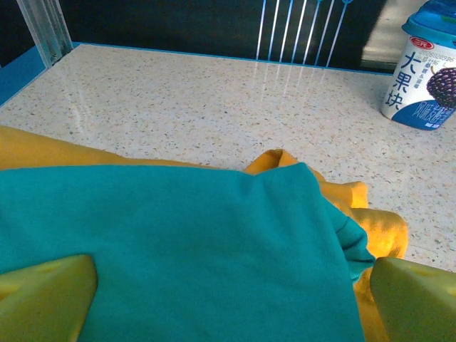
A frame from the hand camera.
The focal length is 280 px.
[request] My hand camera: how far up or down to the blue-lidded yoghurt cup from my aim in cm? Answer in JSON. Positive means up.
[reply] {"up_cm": 4}
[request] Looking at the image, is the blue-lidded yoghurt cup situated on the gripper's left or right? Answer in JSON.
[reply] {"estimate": "right"}
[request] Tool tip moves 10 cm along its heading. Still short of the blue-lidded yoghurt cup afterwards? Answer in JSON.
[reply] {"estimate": true}
